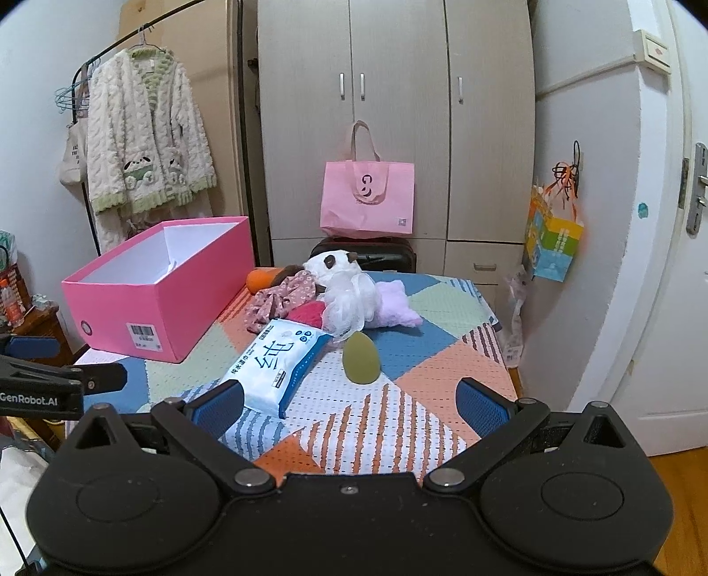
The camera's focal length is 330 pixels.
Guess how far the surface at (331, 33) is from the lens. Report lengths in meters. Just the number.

0.889

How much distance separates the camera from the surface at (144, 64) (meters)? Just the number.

0.779

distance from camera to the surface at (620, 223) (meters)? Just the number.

0.557

